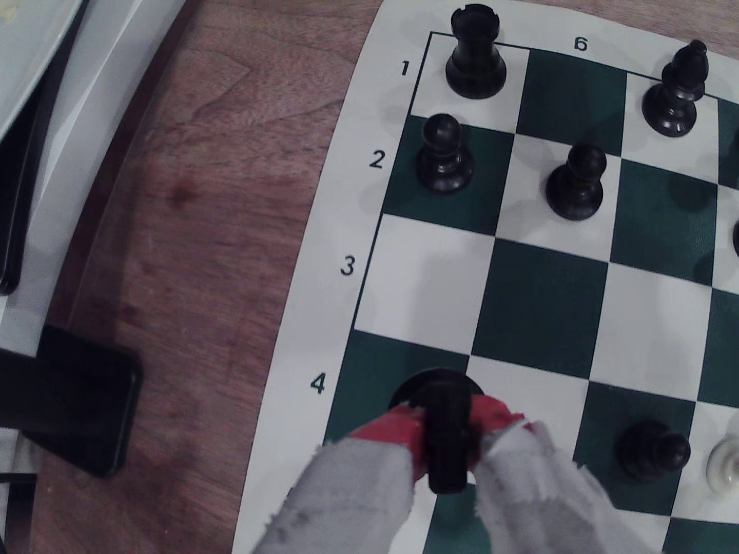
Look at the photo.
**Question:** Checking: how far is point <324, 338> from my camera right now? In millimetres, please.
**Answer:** The camera is 198 millimetres from point <324, 338>.

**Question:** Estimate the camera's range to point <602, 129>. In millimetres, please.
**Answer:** Point <602, 129> sits about 201 millimetres away.

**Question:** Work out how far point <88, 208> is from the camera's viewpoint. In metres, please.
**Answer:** Point <88, 208> sits about 0.280 metres away.

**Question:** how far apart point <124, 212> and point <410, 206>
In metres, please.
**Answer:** Somewhere around 0.109 metres.

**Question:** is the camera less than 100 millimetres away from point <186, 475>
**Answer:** No

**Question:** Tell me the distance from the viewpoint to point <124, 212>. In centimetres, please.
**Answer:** Roughly 22.5 centimetres.

